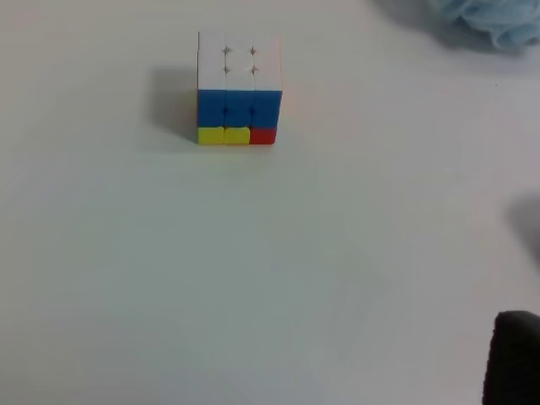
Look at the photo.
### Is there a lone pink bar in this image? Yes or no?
no

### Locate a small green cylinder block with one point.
not in view

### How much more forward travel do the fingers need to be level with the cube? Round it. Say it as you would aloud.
thirty-one centimetres

